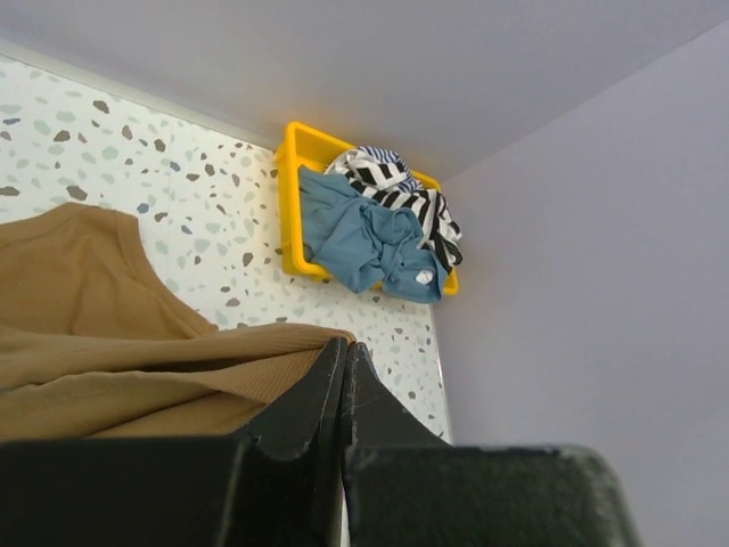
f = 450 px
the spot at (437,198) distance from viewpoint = 86.2 cm.
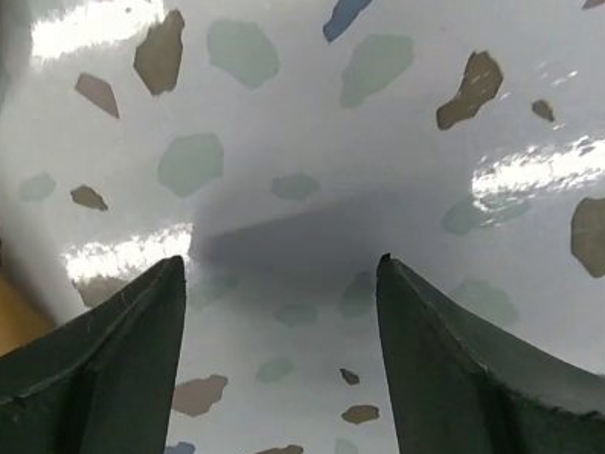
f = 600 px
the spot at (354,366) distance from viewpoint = 16.6 cm.
